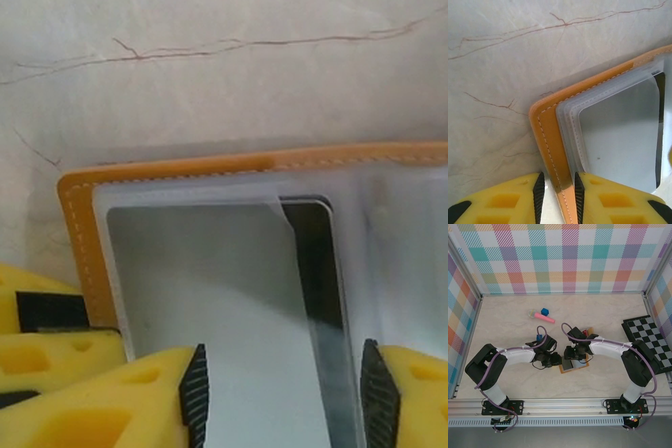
<question>Hey, is the grey card near [255, 389] within 23 mm of your fingertips right now? Return a boolean.</question>
<answer>False</answer>
